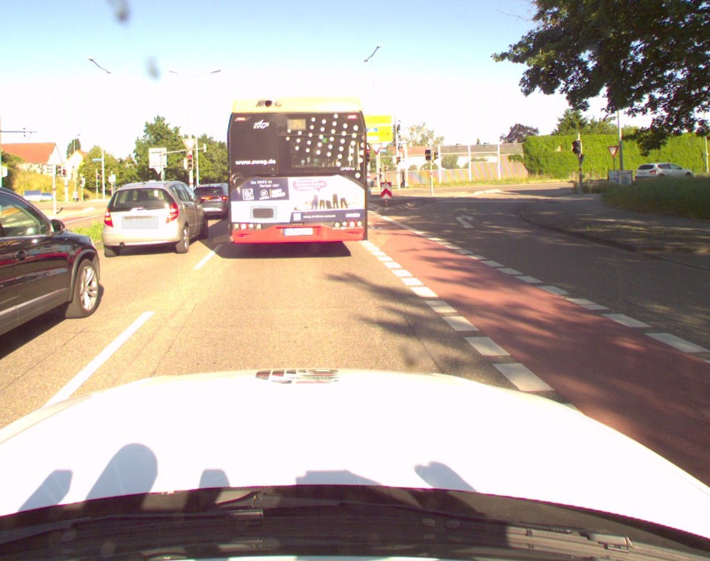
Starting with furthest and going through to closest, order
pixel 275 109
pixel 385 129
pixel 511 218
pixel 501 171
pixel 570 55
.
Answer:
pixel 501 171
pixel 385 129
pixel 511 218
pixel 570 55
pixel 275 109

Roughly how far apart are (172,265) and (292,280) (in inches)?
112

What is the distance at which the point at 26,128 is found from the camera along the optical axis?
33.4 meters

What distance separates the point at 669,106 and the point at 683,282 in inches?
428

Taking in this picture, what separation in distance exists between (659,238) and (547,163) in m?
59.1

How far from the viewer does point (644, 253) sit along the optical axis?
1067 cm

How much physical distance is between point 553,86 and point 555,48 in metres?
1.60

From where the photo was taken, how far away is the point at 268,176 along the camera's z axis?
29.4ft

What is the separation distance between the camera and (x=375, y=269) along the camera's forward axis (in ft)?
28.4

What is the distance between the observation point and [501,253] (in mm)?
10614

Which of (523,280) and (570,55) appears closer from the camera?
(523,280)

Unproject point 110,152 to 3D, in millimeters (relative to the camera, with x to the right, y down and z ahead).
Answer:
(-34006, -17086, 64782)

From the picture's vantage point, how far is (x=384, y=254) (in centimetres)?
1031

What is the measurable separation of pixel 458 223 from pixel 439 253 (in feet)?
21.6

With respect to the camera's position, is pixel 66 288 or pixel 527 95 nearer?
pixel 66 288

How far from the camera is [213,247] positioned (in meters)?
11.3

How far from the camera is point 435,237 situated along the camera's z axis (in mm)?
12910

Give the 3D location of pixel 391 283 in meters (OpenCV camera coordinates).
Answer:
(0.48, 0.02, 7.53)

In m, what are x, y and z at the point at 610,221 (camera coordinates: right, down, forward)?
(7.03, -1.74, 15.15)

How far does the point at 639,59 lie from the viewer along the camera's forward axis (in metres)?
15.9

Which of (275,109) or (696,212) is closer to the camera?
(275,109)

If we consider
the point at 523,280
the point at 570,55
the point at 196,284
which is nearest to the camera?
the point at 196,284

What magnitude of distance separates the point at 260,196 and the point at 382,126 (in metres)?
22.7
